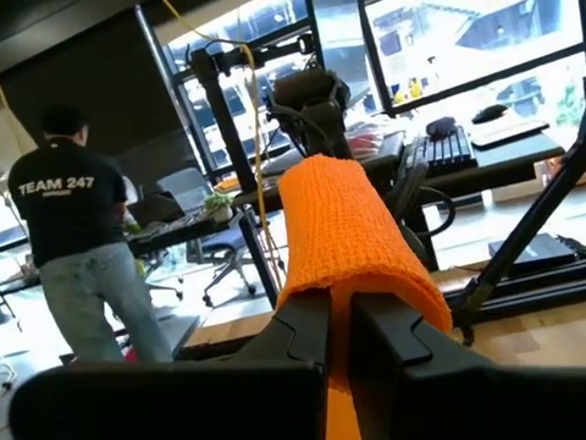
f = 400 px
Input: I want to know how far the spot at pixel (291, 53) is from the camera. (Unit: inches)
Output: Roughly 43.8 in from the viewpoint.
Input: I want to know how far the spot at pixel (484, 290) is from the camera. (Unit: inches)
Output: Roughly 21.9 in from the viewpoint.
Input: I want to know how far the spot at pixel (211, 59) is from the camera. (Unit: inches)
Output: Roughly 39.9 in from the viewpoint.
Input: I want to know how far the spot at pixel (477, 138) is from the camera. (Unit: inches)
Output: Roughly 40.3 in from the viewpoint.
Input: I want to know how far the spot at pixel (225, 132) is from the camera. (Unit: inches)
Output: Roughly 41.7 in from the viewpoint.
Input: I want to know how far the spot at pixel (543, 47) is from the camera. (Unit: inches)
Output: Roughly 110.8 in from the viewpoint.
